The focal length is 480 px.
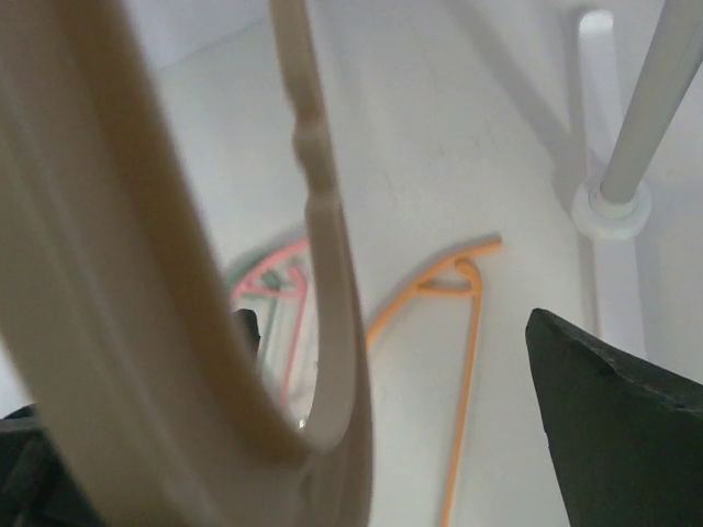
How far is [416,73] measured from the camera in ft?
1.554

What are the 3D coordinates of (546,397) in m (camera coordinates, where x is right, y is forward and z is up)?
(0.053, 0.125, -0.037)

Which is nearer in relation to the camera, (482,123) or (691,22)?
(691,22)

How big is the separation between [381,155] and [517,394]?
9.91 inches

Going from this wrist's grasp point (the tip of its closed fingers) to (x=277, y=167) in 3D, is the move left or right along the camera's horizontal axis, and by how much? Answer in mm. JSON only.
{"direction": "left", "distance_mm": 88}

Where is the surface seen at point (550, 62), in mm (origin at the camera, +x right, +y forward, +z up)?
(188, 428, 190)

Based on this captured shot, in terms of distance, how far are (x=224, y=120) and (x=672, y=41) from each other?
1.473 feet

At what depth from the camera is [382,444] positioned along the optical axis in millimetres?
384

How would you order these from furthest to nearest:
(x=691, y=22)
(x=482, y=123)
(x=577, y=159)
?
(x=482, y=123) → (x=577, y=159) → (x=691, y=22)

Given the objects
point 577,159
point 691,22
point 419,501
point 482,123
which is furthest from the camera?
point 482,123

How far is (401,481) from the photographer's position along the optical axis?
371 millimetres

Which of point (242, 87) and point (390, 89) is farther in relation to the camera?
point (242, 87)

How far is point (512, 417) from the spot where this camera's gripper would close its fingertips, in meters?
0.257

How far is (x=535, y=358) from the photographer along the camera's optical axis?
0.439 feet

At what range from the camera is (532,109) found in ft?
1.381

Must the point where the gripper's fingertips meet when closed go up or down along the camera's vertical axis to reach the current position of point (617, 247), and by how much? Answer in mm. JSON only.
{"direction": "up", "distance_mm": 29}

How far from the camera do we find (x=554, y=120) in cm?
41.1

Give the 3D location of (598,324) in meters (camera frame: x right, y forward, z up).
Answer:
(0.189, 0.345, -0.047)

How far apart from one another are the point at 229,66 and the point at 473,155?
1.023ft

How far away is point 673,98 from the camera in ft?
0.713

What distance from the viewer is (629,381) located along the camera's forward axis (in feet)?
0.274

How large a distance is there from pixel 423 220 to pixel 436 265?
0.048 metres

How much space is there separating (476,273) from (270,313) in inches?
7.56

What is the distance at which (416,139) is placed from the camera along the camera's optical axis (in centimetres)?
45.2

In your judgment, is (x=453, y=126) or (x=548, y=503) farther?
(x=453, y=126)

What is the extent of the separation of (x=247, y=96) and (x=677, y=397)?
53.5 centimetres

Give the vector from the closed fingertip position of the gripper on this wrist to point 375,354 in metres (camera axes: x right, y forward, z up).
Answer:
(0.008, 0.258, -0.061)
